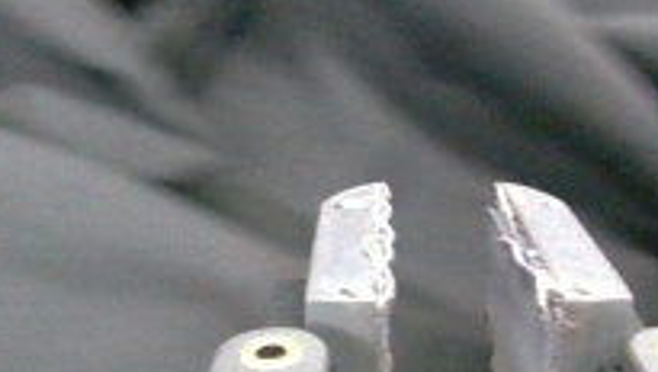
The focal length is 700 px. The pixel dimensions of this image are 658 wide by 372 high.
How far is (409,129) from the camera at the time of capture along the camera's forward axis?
0.591 ft

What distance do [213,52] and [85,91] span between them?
3.4cm

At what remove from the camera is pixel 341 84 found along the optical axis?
184 mm

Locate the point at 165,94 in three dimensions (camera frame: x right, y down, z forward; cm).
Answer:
(-4.2, -2.4, 18.4)

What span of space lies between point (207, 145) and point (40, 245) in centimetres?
4.6

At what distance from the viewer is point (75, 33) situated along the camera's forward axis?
0.608 feet

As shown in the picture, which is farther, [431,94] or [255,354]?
[431,94]

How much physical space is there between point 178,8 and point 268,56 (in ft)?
0.09

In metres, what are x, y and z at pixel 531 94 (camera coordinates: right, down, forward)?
(0.050, -0.022, 0.168)

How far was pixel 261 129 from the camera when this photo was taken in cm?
18.5

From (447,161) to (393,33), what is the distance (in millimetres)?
35

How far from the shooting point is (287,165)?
18.0 cm

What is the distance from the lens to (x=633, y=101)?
0.16m

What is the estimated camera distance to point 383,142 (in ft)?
0.59

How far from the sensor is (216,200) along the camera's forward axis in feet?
0.58

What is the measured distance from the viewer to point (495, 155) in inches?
6.85

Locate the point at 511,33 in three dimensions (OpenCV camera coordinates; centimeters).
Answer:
(4.4, -3.7, 16.6)

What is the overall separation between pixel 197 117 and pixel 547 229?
117 mm

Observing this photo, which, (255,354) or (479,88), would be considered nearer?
(255,354)

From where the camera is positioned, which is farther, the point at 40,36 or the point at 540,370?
the point at 40,36

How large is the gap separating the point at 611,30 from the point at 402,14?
0.05 metres
